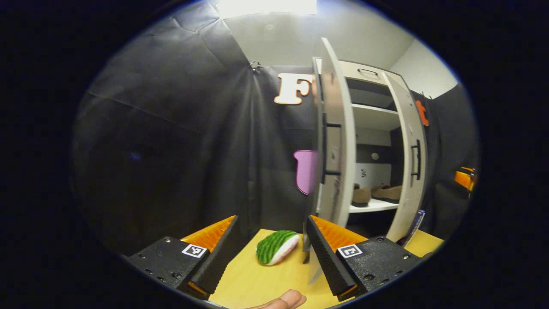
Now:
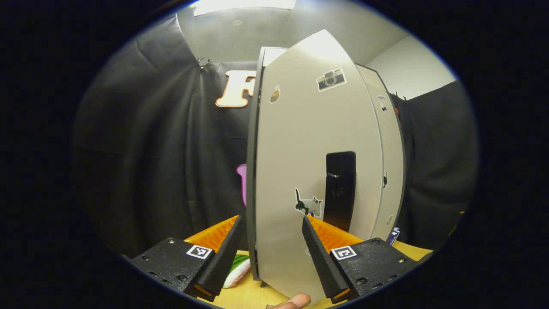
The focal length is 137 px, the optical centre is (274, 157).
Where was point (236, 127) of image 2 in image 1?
[294, 120]
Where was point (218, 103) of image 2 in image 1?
[276, 100]
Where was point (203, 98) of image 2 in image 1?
[260, 96]
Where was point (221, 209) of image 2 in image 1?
[276, 189]
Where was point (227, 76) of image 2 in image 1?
[280, 78]
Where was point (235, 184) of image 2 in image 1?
[291, 167]
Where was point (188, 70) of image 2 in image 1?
[245, 70]
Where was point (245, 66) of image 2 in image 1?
[293, 69]
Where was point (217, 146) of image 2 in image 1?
[277, 136]
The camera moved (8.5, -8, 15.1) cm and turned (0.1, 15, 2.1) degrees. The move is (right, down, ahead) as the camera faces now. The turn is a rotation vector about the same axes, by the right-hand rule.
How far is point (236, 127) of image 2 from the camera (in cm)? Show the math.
In image 1: (294, 120)
Lens distortion: too large to triangulate
Depth ≈ 65.1 cm
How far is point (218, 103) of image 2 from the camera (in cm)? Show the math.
In image 1: (276, 100)
Lens distortion: too large to triangulate
Depth ≈ 64.8 cm
